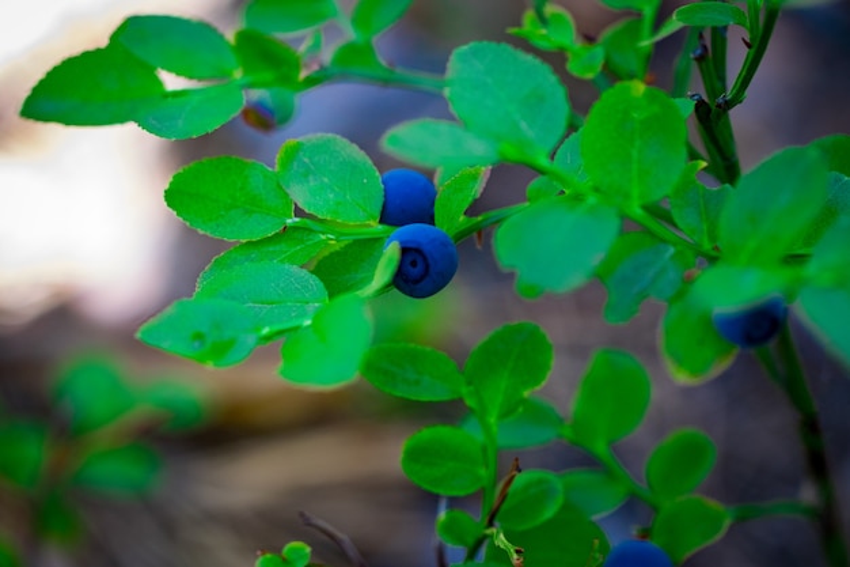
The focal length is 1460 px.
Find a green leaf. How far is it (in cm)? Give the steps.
Position in the image: (94, 90)
Endpoints: (23, 104), (158, 78)
Apparent span = sqrt((158 - 23)^2 + (104 - 78)^2) = 137 px
True span: about 1.4 cm
Distance from the camera = focal length * true span / apparent span = 1460 * 1.4 / 137 = 14.9 cm
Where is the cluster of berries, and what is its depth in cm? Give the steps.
Position in the image: (417, 234)
Endpoints: (401, 169), (432, 294)
Apparent span = sqrt((432 - 401)^2 + (294 - 169)^2) = 129 px
True span: about 1.2 cm
Distance from the camera = focal length * true span / apparent span = 1460 * 1.2 / 129 = 13.6 cm
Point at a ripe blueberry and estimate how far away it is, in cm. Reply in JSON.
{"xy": [751, 322], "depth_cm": 15.4}
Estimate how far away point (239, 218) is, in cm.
13.8
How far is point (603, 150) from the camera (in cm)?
12.3
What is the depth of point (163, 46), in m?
0.15
